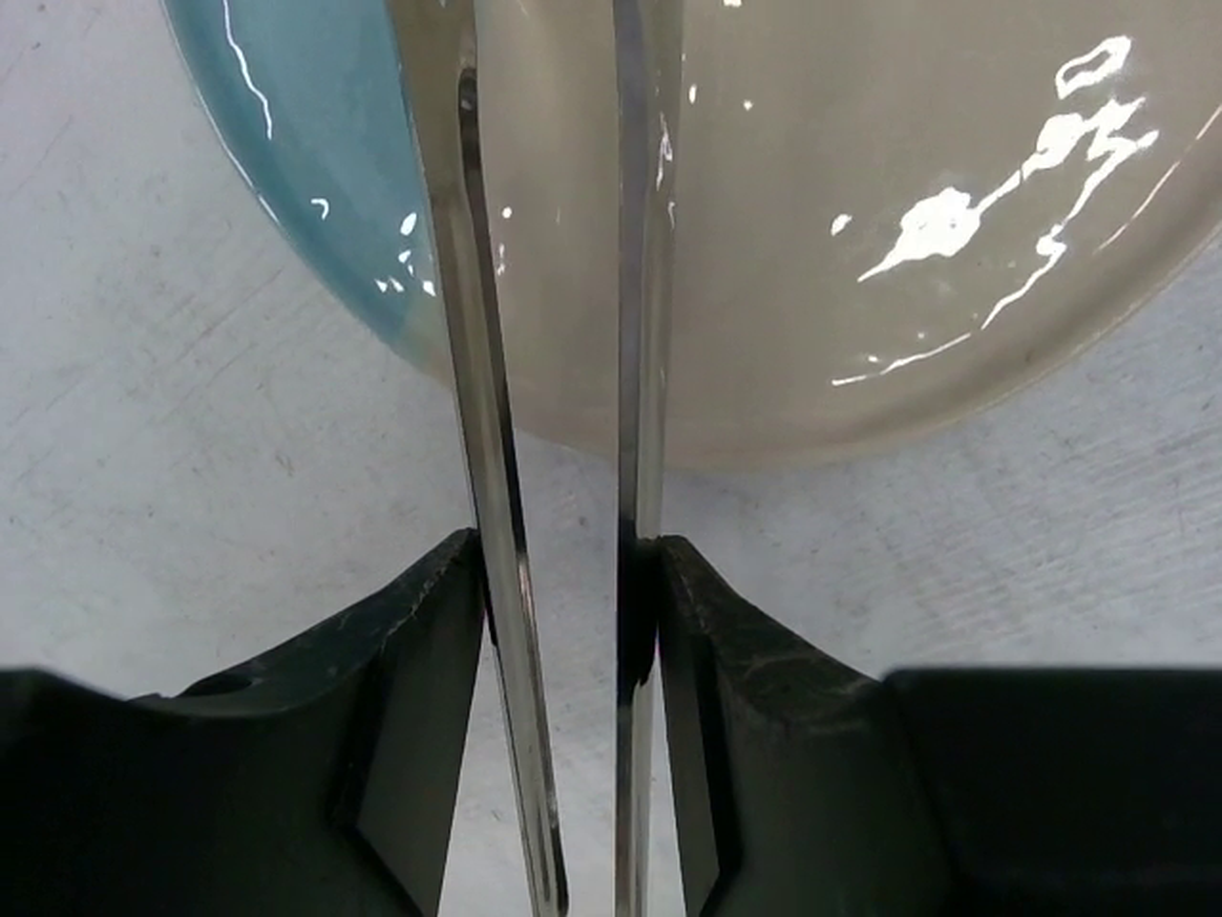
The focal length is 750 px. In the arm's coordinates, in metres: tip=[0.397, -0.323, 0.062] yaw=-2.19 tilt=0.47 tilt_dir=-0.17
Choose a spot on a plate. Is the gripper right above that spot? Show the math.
Plate: at (936, 191)
Going straight down, the gripper lands at: (617, 453)
Gap right in the picture ≈ 0.062 m
Gap up in the picture ≈ 0.065 m
Picture right, in the arm's axes = (cos(yaw), sin(yaw)) = (cos(-2.19), sin(-2.19)) = (-0.580, -0.814)
Picture up, in the arm's axes = (-sin(yaw), cos(yaw)) = (0.814, -0.580)
Move = gap right × picture right + gap up × picture up = 0.062 × (-0.580, -0.814) + 0.065 × (0.814, -0.580) = (0.017, -0.088) m
Target = tip + move = (0.397, -0.323) + (0.017, -0.088) = (0.414, -0.411) m
Length of the move = √(0.017² + (-0.088)²) = 0.090 m
Lined up (within 0.02 m)? 0.090 ≥ 0.02, so no
